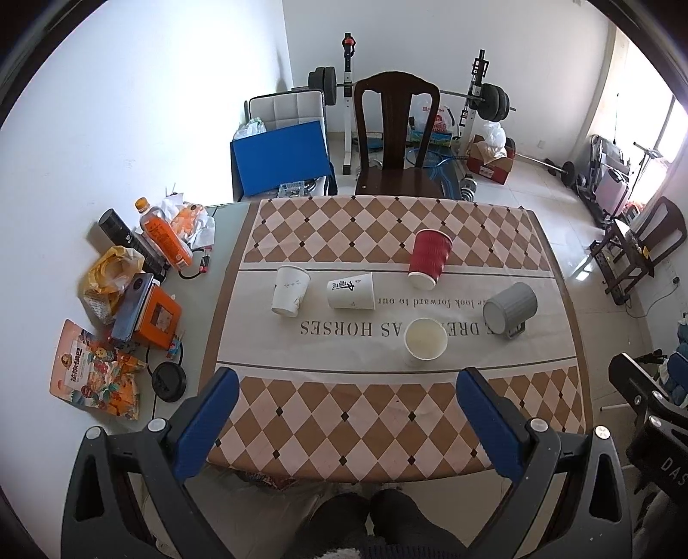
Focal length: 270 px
1. dist the spot at (191, 362) to the printed cup at (351, 291)?
approx 0.384 m
2. Which is the more faraway one, the spot at (265, 336) or the spot at (425, 332)?
The farther one is the spot at (265, 336).
3. Estimate depth: the printed cup at (351, 291).
Looks like 0.500 m.
4. How far back from the lens is the spot at (456, 320)?
Depth: 0.526 m.
5. How far from the camera would you say the spot at (271, 419) is?
It's 0.439 m away.
